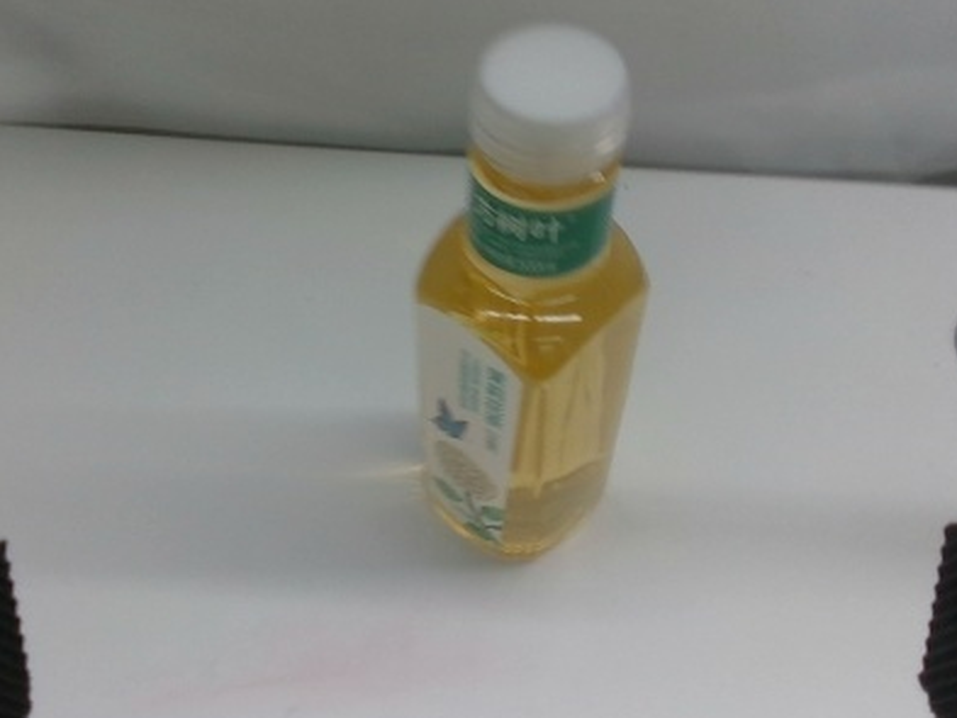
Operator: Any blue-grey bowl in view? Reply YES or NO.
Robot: NO
